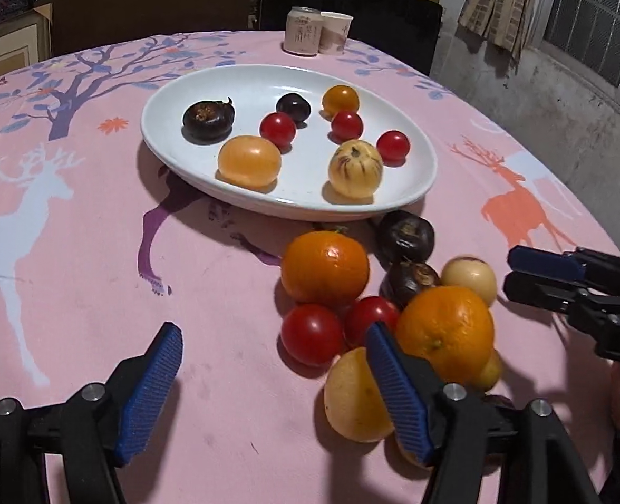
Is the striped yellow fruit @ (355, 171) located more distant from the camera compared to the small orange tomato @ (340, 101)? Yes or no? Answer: No
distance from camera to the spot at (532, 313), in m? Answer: The spot at (532, 313) is at a depth of 0.208 m.
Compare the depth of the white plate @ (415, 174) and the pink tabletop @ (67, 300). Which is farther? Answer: From the camera's viewpoint, the farther of the white plate @ (415, 174) and the pink tabletop @ (67, 300) is the white plate.
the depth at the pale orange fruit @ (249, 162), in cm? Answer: From where the picture was taken, the pale orange fruit @ (249, 162) is about 20.6 cm away.
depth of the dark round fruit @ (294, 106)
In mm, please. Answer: The dark round fruit @ (294, 106) is at a depth of 282 mm.
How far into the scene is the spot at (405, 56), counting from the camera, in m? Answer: The spot at (405, 56) appears at a camera distance of 1.456 m.
